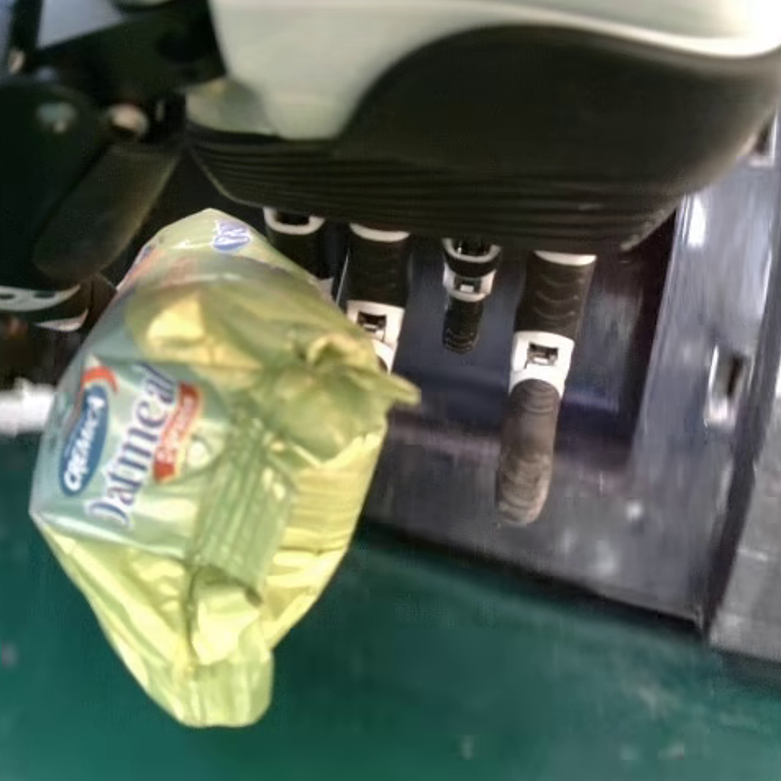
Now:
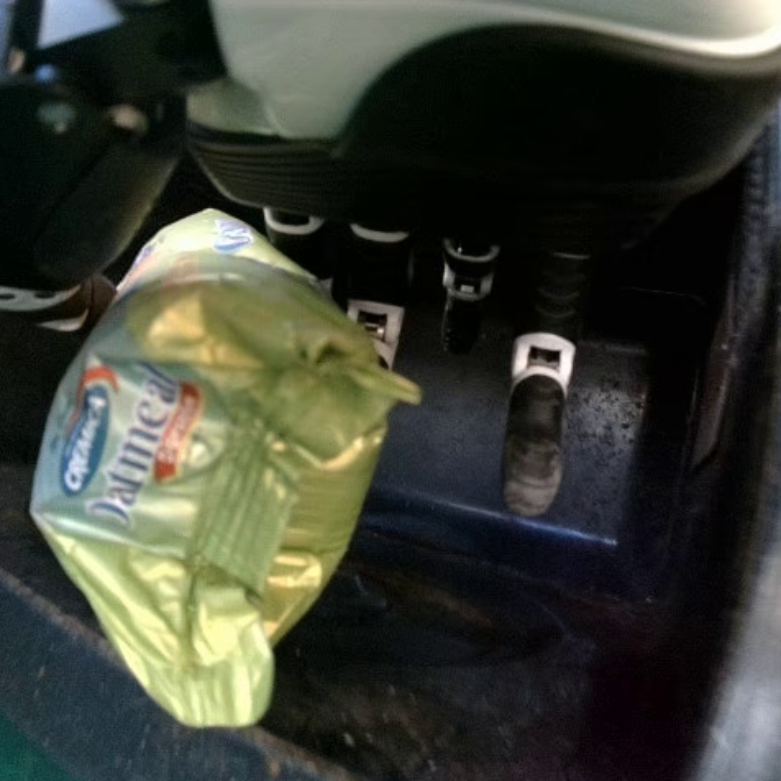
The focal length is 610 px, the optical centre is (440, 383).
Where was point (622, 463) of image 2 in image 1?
[622, 345]
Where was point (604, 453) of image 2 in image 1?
[609, 338]
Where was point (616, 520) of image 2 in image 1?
[617, 386]
